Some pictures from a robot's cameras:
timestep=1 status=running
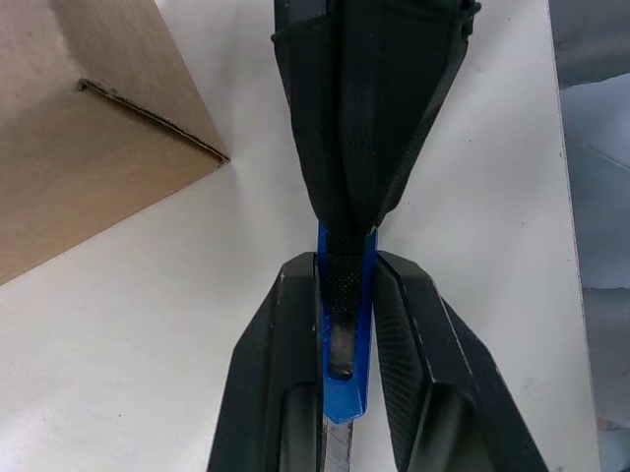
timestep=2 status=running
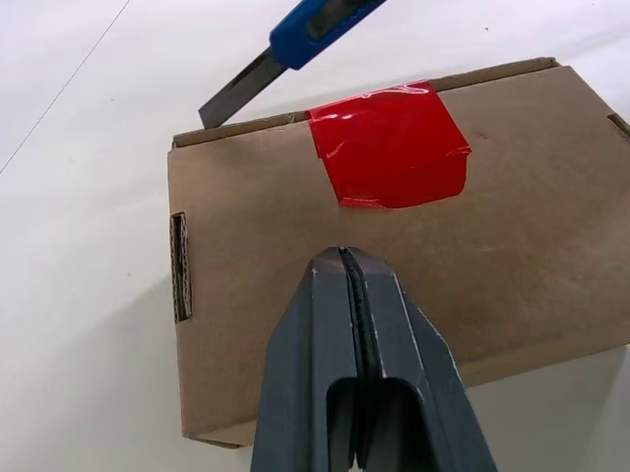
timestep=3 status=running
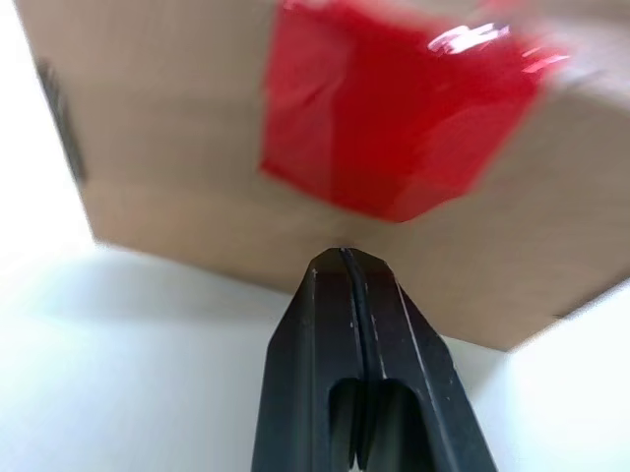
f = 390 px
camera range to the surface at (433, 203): 76mm.
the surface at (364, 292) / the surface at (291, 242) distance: 31mm.
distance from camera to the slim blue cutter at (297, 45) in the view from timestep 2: 118mm.
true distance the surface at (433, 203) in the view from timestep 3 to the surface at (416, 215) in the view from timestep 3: 5mm.
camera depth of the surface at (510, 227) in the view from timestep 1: 113mm.
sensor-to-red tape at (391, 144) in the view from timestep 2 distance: 120mm.
